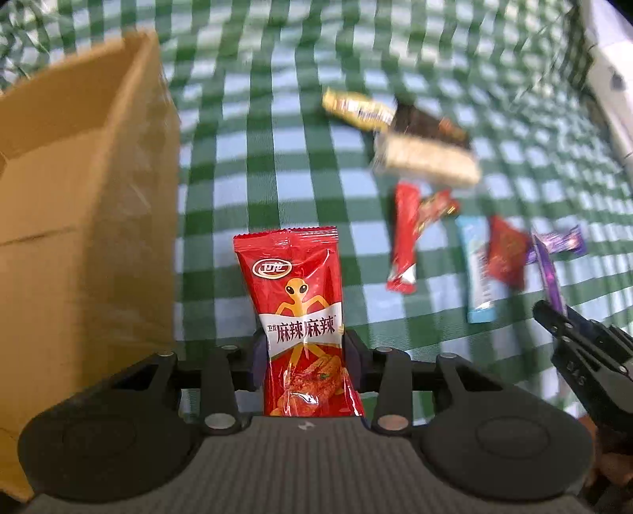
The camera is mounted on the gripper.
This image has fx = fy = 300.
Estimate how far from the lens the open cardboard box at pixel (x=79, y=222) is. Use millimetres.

104 mm

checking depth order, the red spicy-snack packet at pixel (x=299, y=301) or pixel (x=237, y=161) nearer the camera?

The red spicy-snack packet at pixel (x=299, y=301)

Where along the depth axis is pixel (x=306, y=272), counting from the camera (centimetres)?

15.6 cm

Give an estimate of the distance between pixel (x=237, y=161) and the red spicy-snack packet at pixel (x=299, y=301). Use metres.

0.182 m

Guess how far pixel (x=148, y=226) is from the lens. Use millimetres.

180 mm

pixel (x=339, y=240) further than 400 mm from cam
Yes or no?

No

